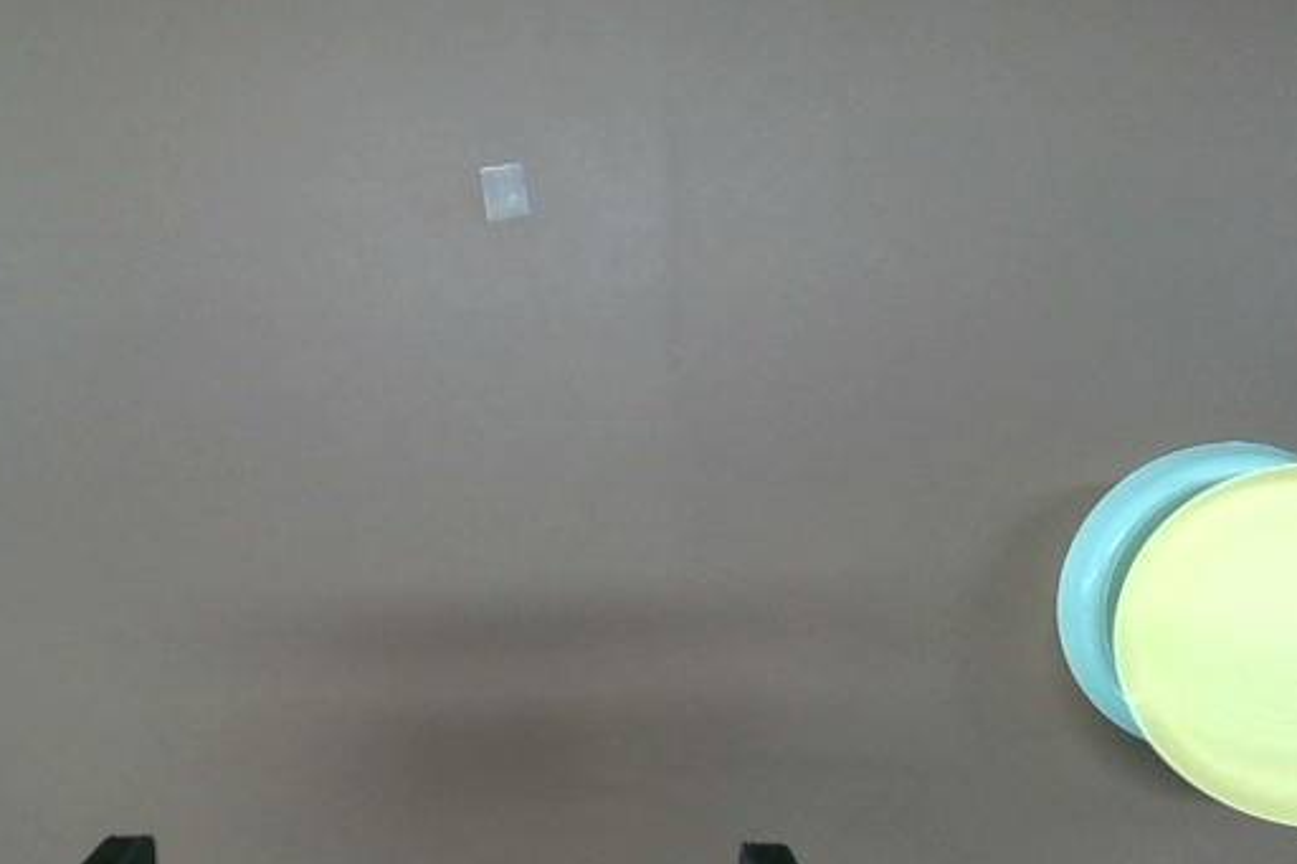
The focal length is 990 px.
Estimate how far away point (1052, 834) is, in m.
0.58
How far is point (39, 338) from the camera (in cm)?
58.1
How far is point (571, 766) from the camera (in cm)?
59.4
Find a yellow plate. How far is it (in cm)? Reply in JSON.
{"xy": [1217, 601], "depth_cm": 45.4}
